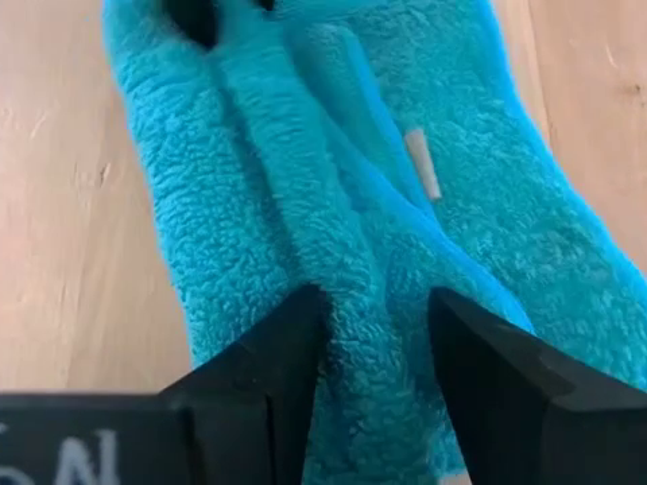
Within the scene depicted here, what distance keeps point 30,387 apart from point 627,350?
15.5 cm

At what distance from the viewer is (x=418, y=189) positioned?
12.3cm

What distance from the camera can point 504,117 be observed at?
0.129 metres

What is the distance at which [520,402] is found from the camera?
65 millimetres

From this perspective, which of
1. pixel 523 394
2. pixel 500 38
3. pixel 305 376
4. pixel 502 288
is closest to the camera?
pixel 523 394

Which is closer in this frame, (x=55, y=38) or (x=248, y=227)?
(x=248, y=227)

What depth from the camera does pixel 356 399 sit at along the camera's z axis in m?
0.101

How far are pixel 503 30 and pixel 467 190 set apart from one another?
66 mm

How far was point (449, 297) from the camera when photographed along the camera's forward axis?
0.100 meters

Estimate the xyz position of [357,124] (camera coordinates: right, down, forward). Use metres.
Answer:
(0.010, -0.034, 0.126)

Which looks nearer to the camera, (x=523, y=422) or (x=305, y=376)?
(x=523, y=422)

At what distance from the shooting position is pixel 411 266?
0.112m

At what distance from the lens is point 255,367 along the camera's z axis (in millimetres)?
68

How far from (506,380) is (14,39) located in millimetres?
175

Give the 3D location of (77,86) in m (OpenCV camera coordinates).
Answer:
(-0.078, -0.050, 0.139)

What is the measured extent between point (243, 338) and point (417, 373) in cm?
4.9

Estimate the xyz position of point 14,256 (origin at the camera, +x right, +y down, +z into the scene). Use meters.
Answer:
(-0.088, 0.004, 0.124)

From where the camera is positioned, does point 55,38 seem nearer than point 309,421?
No

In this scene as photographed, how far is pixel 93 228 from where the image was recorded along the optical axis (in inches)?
4.98

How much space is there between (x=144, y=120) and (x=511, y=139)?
0.105 metres

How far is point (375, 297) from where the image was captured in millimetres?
108

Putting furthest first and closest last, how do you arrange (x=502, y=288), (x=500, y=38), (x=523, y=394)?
1. (x=500, y=38)
2. (x=502, y=288)
3. (x=523, y=394)

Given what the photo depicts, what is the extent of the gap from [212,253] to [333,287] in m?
0.032
